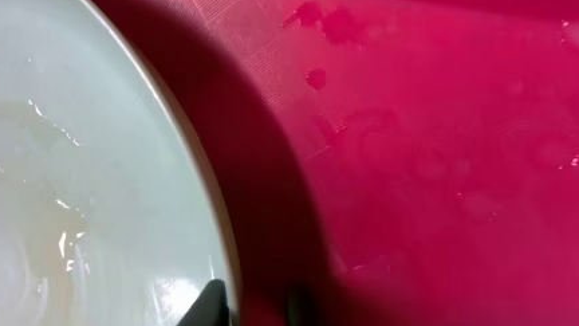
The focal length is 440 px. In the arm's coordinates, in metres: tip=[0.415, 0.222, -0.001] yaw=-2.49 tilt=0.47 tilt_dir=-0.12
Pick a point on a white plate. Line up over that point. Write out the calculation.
White plate: at (36, 228)
Spot straight below the gripper: (265, 288)
Error right in the image: about -0.066 m
Error up in the image: about 0.008 m
Image right, in the arm's axes = (cos(yaw), sin(yaw)) = (cos(-2.49), sin(-2.49)) = (-0.795, -0.606)
Image up, in the arm's axes = (-sin(yaw), cos(yaw)) = (0.606, -0.795)
Move = error right * image right + error up * image up = -0.066 * (-0.795, -0.606) + 0.008 * (0.606, -0.795) = (0.057, 0.034) m
New position = tip + move = (0.415, 0.222) + (0.057, 0.034) = (0.472, 0.256) m
Distance to move = sqrt(0.057^2 + 0.034^2) = 0.066 m
Already lined up (within 0.02 m)? 0.066 >= 0.02, so no
